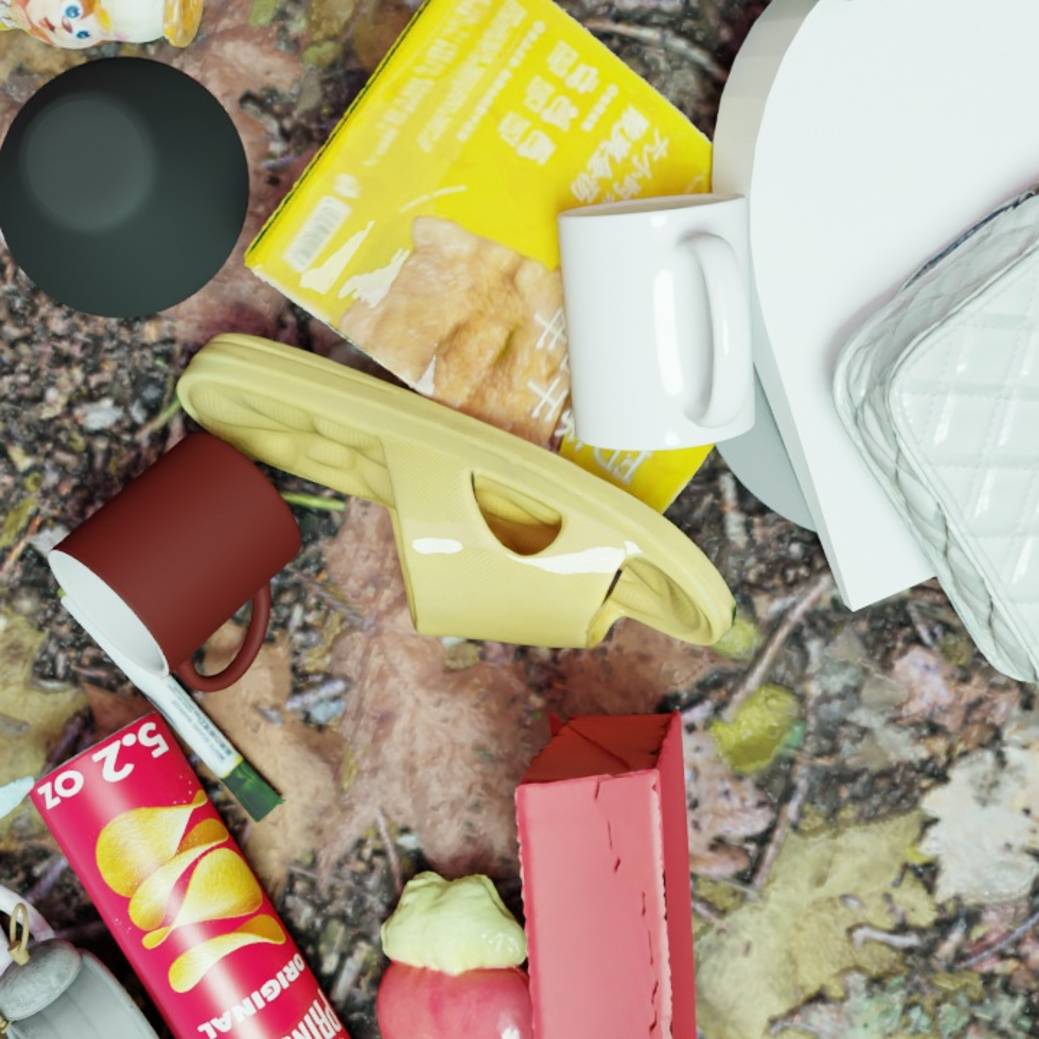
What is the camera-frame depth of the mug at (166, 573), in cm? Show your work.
Edges: (97, 509), (249, 666)
True span across the line of sight ≈ 9.7 cm
Span in the image = √((249 - 97)² + (666 - 509)²) = 219 px
Focal length ≈ 1320 px
Depth = focal length · true span / span in the image = 1320 · 9.7 / 219 = 58.5 cm
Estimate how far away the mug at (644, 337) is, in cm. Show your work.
Edges: (656, 198), (656, 451)
True span across the line of sight ≈ 9.9 cm
Span in the image = 451 - 198 = 253 px
Depth = focal length · true span / span in the image = 1320 · 9.9 / 253 = 51.7 cm
